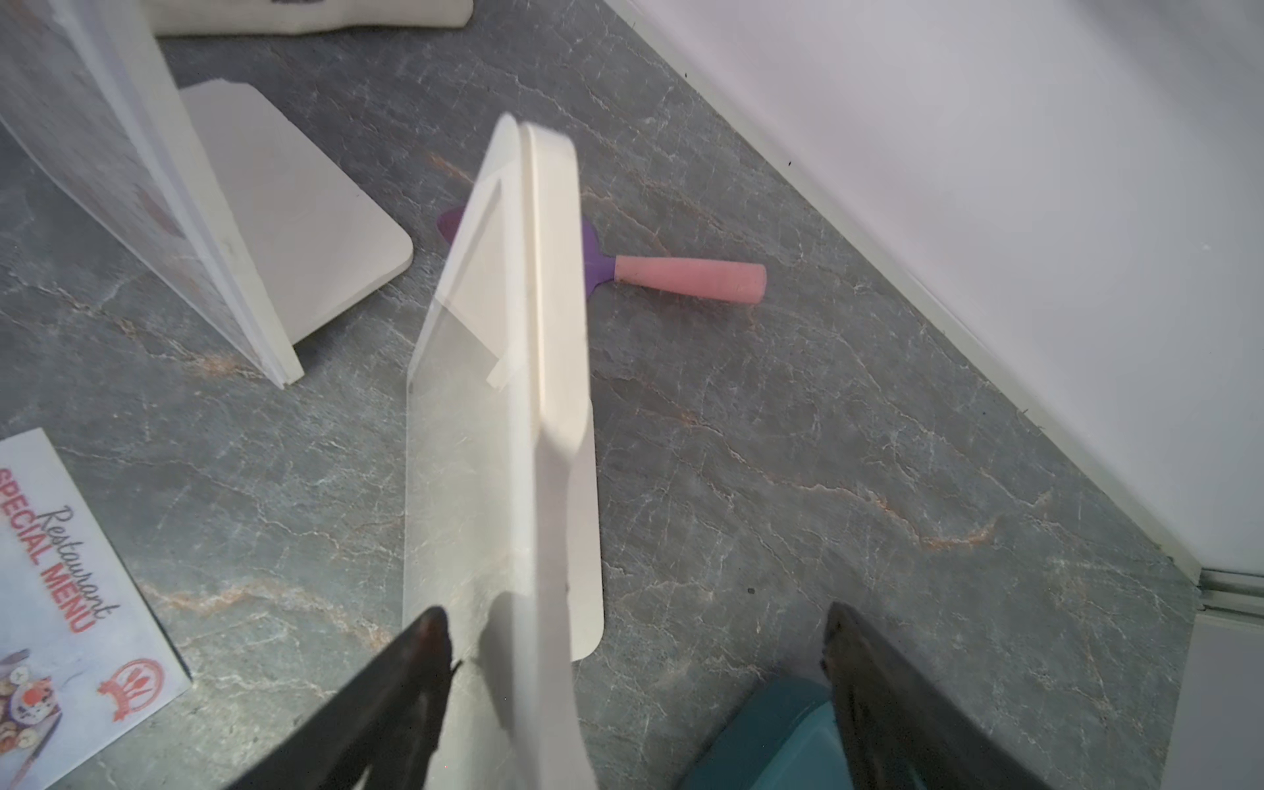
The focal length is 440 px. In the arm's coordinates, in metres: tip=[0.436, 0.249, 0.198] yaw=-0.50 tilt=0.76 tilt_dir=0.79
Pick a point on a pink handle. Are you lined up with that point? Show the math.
Pink handle: at (726, 281)
Where the gripper would land if lowered vertically: (557, 556)
Error right in the picture ≈ 0.098 m
Error up in the picture ≈ 0.163 m
Picture right, in the arm's axes = (cos(yaw), sin(yaw)) = (cos(-0.50), sin(-0.50)) = (0.878, -0.479)
Picture up, in the arm's axes = (-sin(yaw), cos(yaw)) = (0.479, 0.878)
Move = error right · picture right + error up · picture up = 0.098 · (0.878, -0.479) + 0.163 · (0.479, 0.878) = (0.164, 0.096) m
Target = tip + move = (0.436, 0.249) + (0.164, 0.096) = (0.600, 0.345) m
Distance to move = √(0.164² + 0.096²) = 0.190 m
Lined up (within 0.02 m)? 0.190 ≥ 0.02, so no
